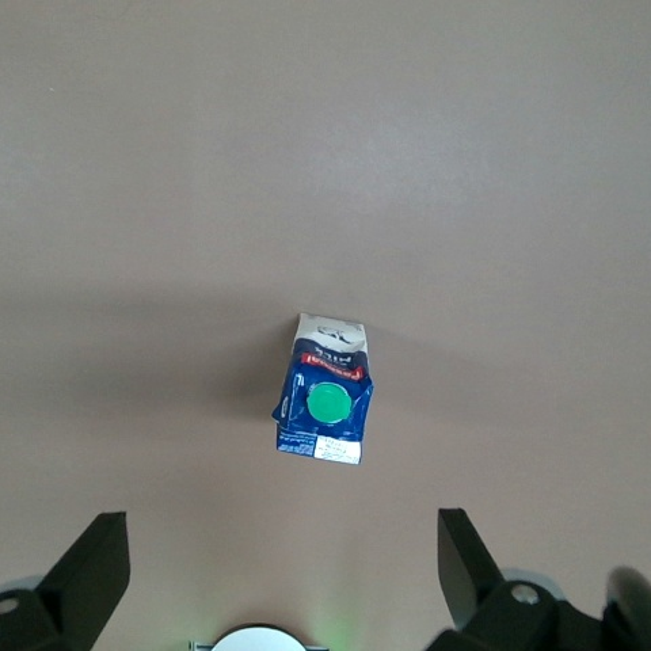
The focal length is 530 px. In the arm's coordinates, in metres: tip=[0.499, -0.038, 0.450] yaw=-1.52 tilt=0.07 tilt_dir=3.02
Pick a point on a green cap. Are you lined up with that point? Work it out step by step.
Green cap: at (328, 400)
Going straight down, the gripper lands at: (309, 306)
Gap right in the image ≈ 0.019 m
Gap up in the image ≈ -0.046 m
Image right, in the arm's axes = (cos(yaw), sin(yaw)) = (cos(-1.52), sin(-1.52)) = (0.051, -0.999)
Image up, in the arm's axes = (-sin(yaw), cos(yaw)) = (0.999, 0.051)
Move = gap right × image right + gap up × image up = 0.019 × (0.051, -0.999) + (-0.046) × (0.999, 0.051) = (-0.045, -0.021) m
Target = tip + move = (0.499, -0.038) + (-0.045, -0.021) = (0.454, -0.059) m
Length of the move = √((-0.045)² + (-0.021)²) = 0.050 m
Lined up (within 0.02 m)? 0.050 ≥ 0.02, so no
